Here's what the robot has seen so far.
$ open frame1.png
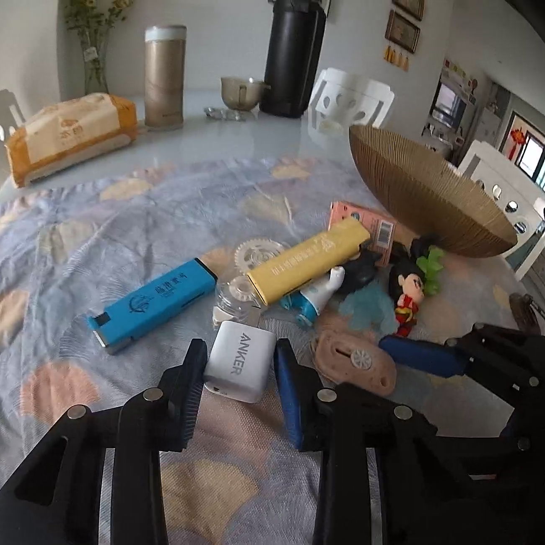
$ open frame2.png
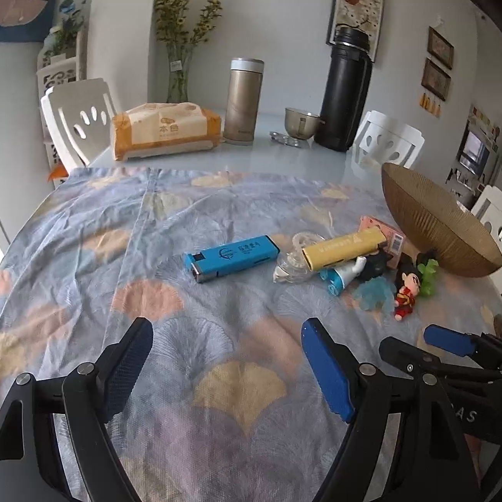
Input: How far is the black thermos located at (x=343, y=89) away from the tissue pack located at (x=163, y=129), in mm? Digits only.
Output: 481
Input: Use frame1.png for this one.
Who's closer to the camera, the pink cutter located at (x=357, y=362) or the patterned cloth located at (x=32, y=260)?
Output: pink cutter
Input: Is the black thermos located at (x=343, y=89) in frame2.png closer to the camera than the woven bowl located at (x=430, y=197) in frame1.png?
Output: No
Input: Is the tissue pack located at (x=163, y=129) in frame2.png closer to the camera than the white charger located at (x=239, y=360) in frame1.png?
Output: No
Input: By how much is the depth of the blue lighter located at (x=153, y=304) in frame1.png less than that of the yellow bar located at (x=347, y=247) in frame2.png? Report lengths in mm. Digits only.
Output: 41
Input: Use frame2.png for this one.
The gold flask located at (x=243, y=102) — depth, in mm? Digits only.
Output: 410
